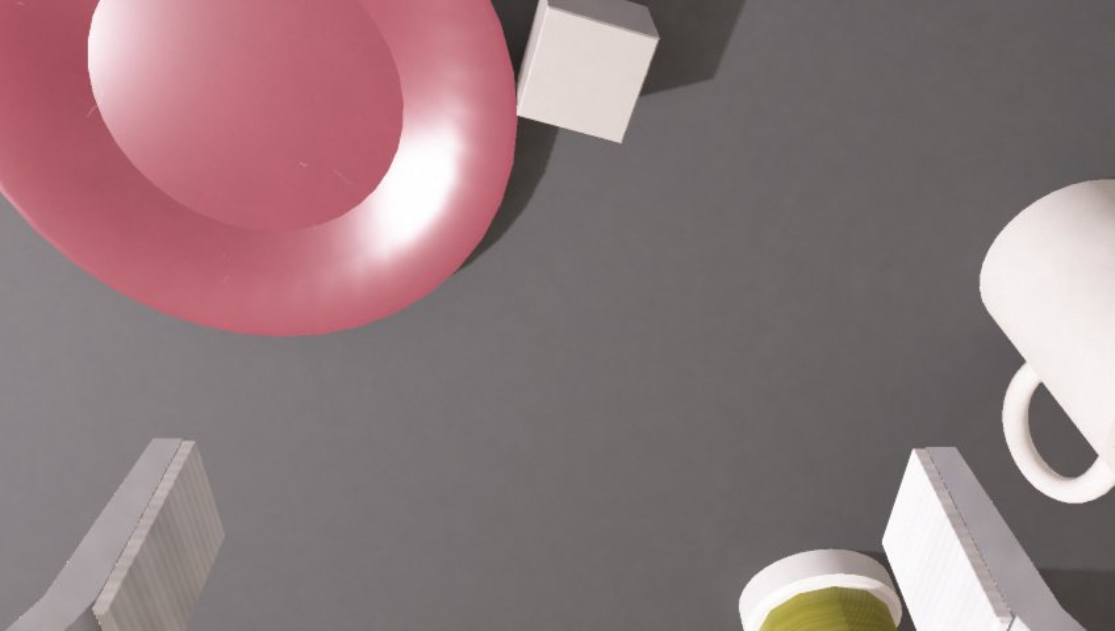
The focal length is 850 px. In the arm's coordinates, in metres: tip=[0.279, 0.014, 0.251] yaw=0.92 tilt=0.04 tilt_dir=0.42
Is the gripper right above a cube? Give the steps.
Cube: at (587, 65)
Spot straight below the gripper: (540, 67)
Gap right in the image ≈ 0.015 m
Gap up in the image ≈ 0.000 m
Image right, in the arm's axes = (cos(yaw), sin(yaw)) = (cos(0.92), sin(0.92)) = (0.606, 0.796)
Image up, in the arm's axes = (-sin(yaw), cos(yaw)) = (-0.796, 0.606)
Move = gap right * image right + gap up * image up = 0.015 * (0.606, 0.796) + 0.000 * (-0.796, 0.606) = (0.009, 0.012) m
Goal = tip + move = (0.279, 0.014) + (0.009, 0.012) = (0.288, 0.026) m
Distance to move = sqrt(0.009^2 + 0.012^2) = 0.015 m
Lined up (within 0.02 m)? 0.015 < 0.02, so yes
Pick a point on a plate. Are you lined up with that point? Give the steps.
Plate: at (258, 149)
Spot straight below the gripper: (540, 67)
Gap right in the image ≈ -0.109 m
Gap up in the image ≈ -0.044 m
Image right, in the arm's axes = (cos(yaw), sin(yaw)) = (cos(0.92), sin(0.92)) = (0.606, 0.796)
Image up, in the arm's axes = (-sin(yaw), cos(yaw)) = (-0.796, 0.606)
Move = gap right * image right + gap up * image up = -0.109 * (0.606, 0.796) + (-0.044) * (-0.796, 0.606) = (-0.031, -0.113) m
Goal = tip + move = (0.279, 0.014) + (-0.031, -0.113) = (0.248, -0.099) m
Distance to move = sqrt((-0.031)^2 + (-0.113)^2) = 0.117 m
Lined up (within 0.02 m)? 0.117 >= 0.02, so no
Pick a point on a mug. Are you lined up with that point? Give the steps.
Mug: at (1060, 325)
Spot straight below the gripper: (540, 67)
Gap right in the image ≈ 0.194 m
Gap up in the image ≈ -0.092 m
Image right, in the arm's axes = (cos(yaw), sin(yaw)) = (cos(0.92), sin(0.92)) = (0.606, 0.796)
Image up, in the arm's axes = (-sin(yaw), cos(yaw)) = (-0.796, 0.606)
Move = gap right * image right + gap up * image up = 0.194 * (0.606, 0.796) + (-0.092) * (-0.796, 0.606) = (0.191, 0.099) m
Goal = tip + move = (0.279, 0.014) + (0.191, 0.099) = (0.470, 0.113) m
Distance to move = sqrt(0.191^2 + 0.099^2) = 0.215 m
Lined up (within 0.02 m)? 0.215 >= 0.02, so no
